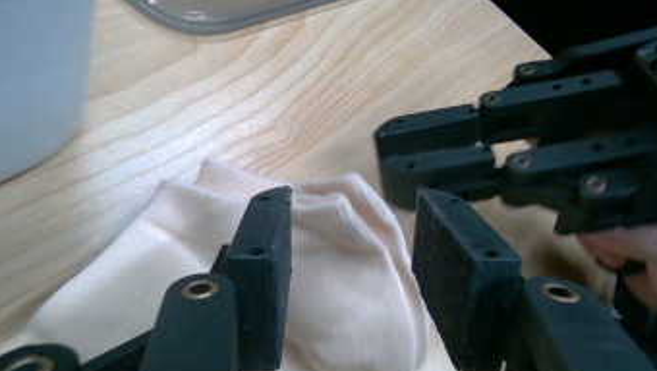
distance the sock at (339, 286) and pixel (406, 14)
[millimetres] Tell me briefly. Somewhere around 273 mm.
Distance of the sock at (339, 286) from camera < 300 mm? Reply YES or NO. YES
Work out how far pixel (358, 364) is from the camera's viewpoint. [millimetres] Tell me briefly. Looks like 119 mm.
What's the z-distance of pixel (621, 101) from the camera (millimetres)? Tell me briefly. 155 mm from the camera.
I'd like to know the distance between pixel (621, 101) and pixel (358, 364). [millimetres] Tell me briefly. About 132 mm.
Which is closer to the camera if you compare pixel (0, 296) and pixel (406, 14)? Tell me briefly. Pixel (0, 296) is closer to the camera.
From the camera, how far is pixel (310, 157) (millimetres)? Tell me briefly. The depth is 198 mm.
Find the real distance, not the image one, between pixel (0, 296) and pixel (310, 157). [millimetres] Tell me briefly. approx 127 mm
